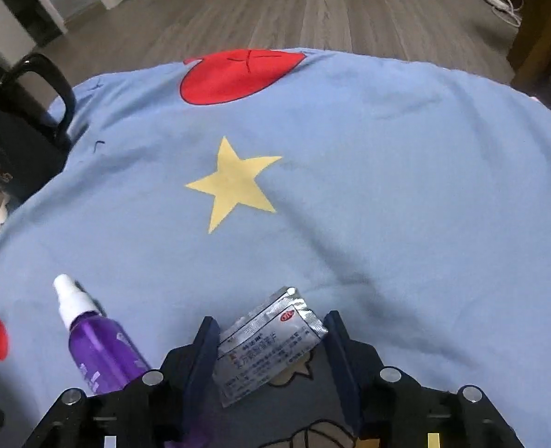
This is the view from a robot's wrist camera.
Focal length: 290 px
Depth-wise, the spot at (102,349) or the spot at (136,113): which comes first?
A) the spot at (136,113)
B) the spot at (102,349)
B
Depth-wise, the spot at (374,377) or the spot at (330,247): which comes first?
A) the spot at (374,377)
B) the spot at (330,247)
A
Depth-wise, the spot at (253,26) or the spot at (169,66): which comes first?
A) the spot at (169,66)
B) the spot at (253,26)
A
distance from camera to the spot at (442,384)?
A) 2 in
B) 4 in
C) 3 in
B
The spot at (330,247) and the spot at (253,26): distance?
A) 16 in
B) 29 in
B
